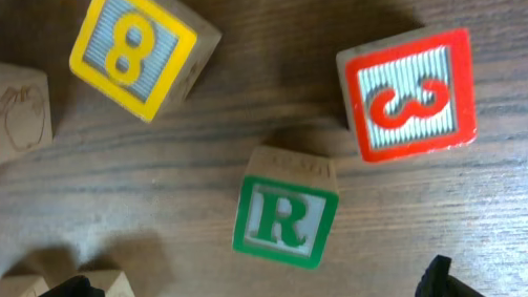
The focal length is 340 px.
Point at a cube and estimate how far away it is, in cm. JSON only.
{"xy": [288, 206], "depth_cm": 10.6}
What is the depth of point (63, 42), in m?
0.131
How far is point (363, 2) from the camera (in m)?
0.108
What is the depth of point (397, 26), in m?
0.109
